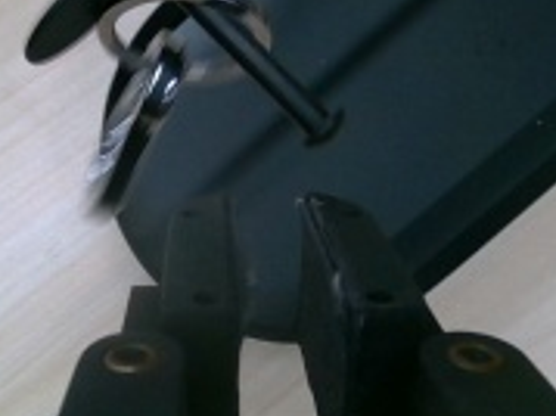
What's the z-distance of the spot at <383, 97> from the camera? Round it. 12 inches
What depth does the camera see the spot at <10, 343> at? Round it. 11 inches
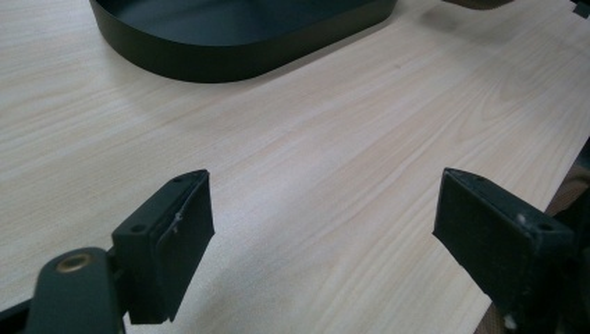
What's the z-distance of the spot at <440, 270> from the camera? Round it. 6 inches
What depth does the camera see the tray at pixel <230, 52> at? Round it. 7 inches
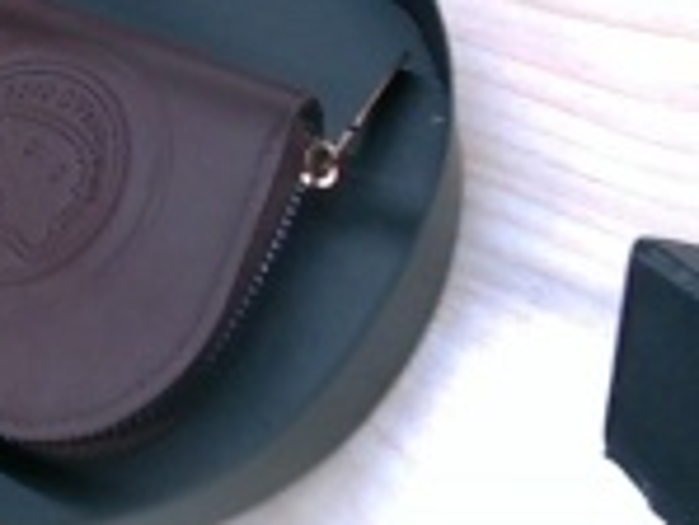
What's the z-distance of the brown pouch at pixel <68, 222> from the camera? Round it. 7 inches
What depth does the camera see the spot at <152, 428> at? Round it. 7 inches
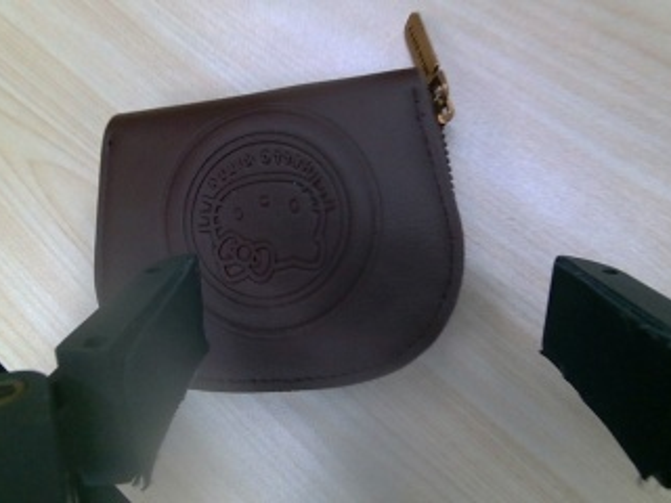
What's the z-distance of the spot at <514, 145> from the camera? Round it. 6 inches
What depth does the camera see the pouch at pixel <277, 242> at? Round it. 5 inches
